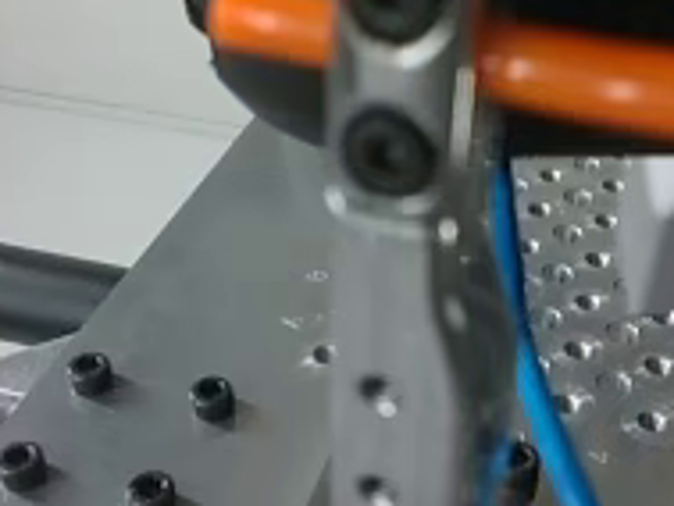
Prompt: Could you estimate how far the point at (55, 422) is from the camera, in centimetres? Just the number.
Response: 25

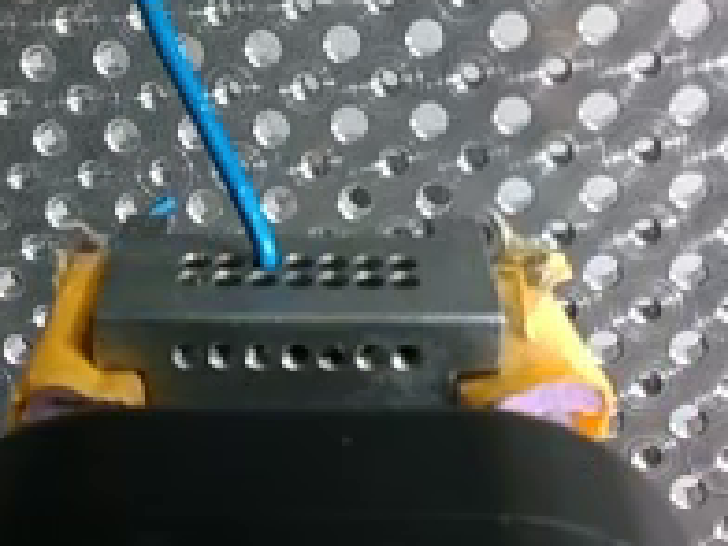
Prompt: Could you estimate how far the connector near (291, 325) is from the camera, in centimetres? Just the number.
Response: 12

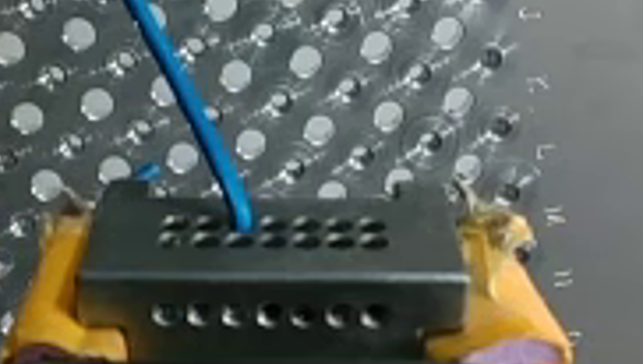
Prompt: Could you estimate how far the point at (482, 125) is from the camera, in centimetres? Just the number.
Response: 33

